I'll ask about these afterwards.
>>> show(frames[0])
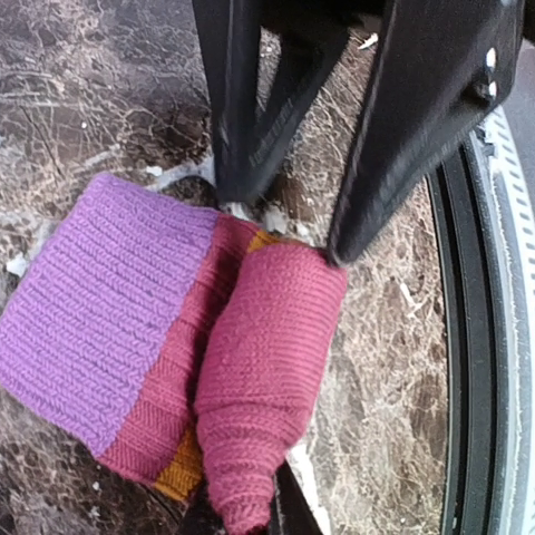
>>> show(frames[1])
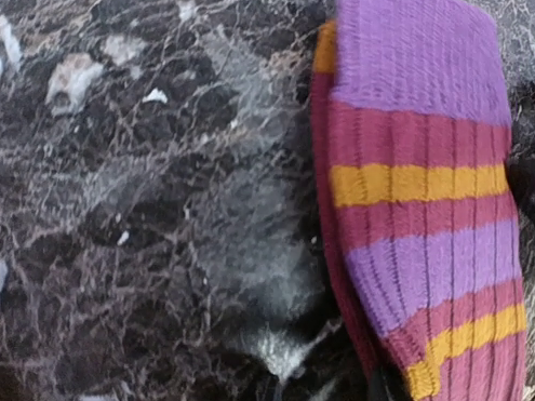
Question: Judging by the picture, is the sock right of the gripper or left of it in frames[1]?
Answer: right

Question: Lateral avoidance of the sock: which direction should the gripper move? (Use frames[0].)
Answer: right

